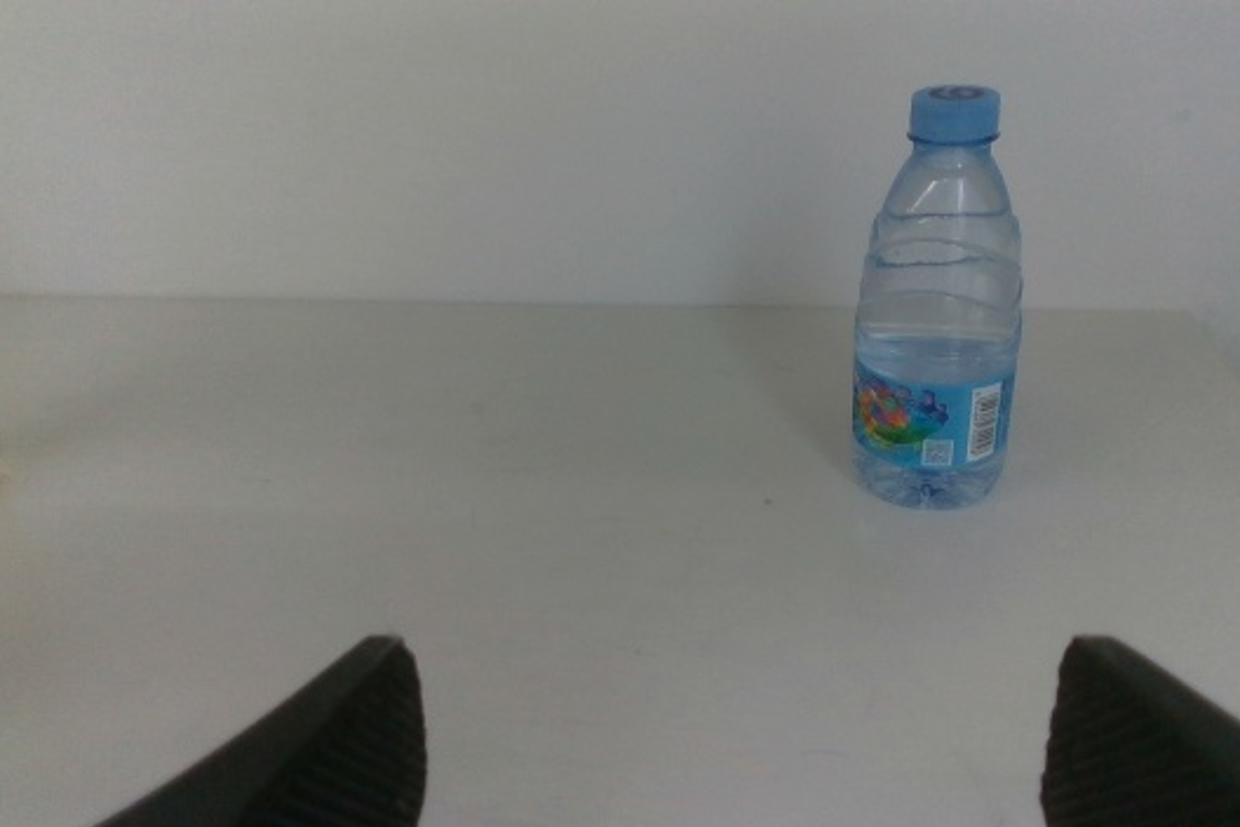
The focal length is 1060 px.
Prompt: Please work out how wide the blue cap at column 957, row 109 is. A rough figure will do. Say it as you would aloud.
Response: Thirty millimetres.

Prompt: depth of the blue cap at column 957, row 109
A rough figure will do. Say it as you would aloud.
Response: Three hundred seventy-five millimetres.

